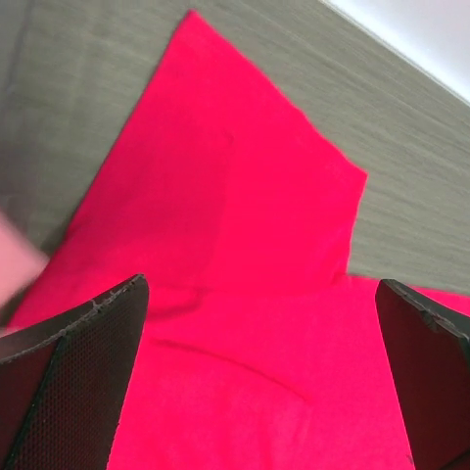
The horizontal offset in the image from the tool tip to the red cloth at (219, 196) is 1.3 inches to the left.
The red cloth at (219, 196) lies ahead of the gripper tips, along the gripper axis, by 4.5 inches.
